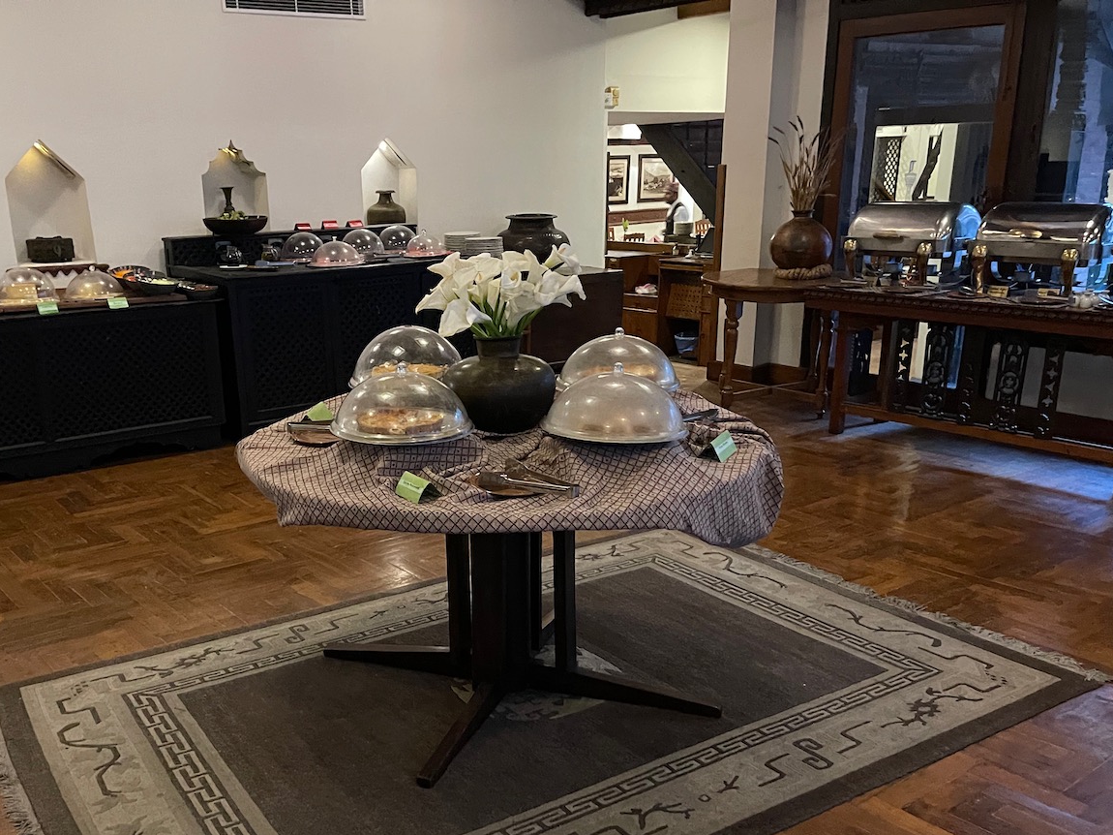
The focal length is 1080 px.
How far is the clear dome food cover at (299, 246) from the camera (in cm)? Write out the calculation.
Edge pixels: (282, 245), (322, 245)
Real size ≈ 22.0 cm
Size in pixels = 322 - 282 = 40 px
Depth = focal length * real size / size in pixels = 1080 * 22.0 / 40 = 594.0 cm
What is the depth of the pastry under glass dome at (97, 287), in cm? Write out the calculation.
Edge pixels: (64, 293), (123, 288)
Real size ≈ 28.3 cm
Size in pixels = sqrt((123 - 64)^2 + (293 - 288)^2) = 59 px
Depth = focal length * real size / size in pixels = 1080 * 28.3 / 59 = 518.0 cm
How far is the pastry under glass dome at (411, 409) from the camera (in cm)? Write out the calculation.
Edge pixels: (332, 426), (472, 426)
Real size ≈ 31.6 cm
Size in pixels = 472 - 332 = 140 px
Depth = focal length * real size / size in pixels = 1080 * 31.6 / 140 = 243.8 cm
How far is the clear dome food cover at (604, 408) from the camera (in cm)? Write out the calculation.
Edge pixels: (541, 423), (684, 423)
Real size ≈ 31.6 cm
Size in pixels = 684 - 541 = 143 px
Depth = focal length * real size / size in pixels = 1080 * 31.6 / 143 = 238.7 cm
